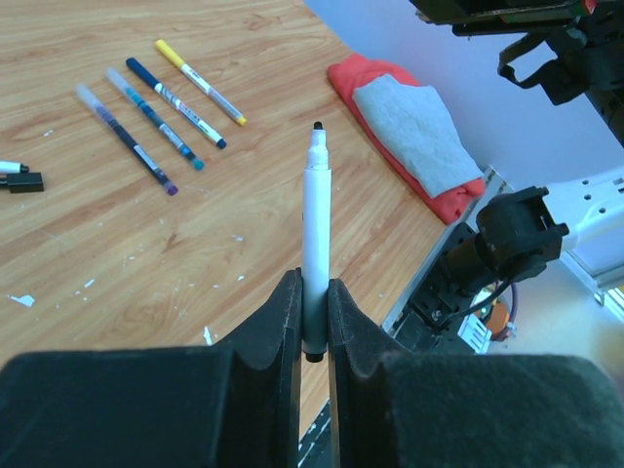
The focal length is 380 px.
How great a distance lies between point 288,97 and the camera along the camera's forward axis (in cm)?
53.2

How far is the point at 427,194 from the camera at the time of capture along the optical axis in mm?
548

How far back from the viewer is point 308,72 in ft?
1.926

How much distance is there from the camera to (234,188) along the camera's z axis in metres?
0.411

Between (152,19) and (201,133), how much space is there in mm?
187

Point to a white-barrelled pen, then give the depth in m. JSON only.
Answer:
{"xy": [314, 205], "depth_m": 0.122}

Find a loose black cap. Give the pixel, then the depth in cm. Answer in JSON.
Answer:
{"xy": [24, 181], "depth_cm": 30.1}

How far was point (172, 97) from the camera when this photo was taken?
1.378 ft

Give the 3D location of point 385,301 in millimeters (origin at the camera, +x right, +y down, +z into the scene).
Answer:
(77, 73, 435)

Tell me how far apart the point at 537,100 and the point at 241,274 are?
0.567 metres

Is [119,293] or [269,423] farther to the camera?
[119,293]

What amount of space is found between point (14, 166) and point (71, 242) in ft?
0.252

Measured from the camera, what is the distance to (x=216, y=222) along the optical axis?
38.0 centimetres

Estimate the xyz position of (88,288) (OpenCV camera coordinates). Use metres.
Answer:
(-0.180, 0.040, 0.296)

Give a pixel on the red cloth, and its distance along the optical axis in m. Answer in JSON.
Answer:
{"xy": [451, 203], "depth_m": 0.561}

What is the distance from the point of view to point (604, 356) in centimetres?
59.3

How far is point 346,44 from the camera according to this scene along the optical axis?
73.1 centimetres

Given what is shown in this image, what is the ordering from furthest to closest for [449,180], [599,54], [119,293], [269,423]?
[449,180], [119,293], [599,54], [269,423]

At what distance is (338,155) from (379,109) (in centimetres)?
10.0

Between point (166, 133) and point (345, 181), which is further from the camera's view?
point (345, 181)
